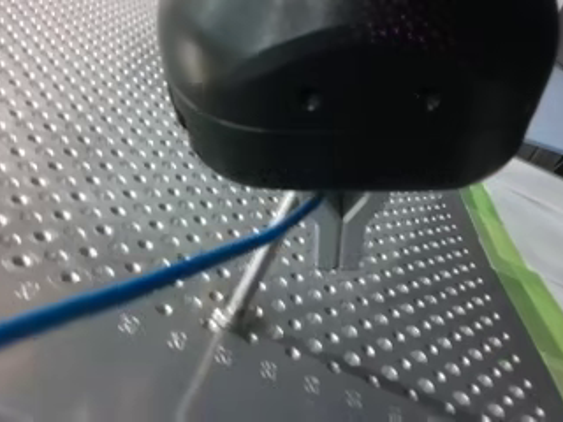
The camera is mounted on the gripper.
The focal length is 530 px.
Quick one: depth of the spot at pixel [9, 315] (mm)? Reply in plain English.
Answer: The depth is 194 millimetres.
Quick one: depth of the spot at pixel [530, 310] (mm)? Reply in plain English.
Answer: The depth is 372 millimetres.
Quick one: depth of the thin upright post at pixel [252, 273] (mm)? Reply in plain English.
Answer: The depth is 227 millimetres.
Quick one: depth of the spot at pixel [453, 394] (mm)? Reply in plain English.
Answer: The depth is 257 millimetres.
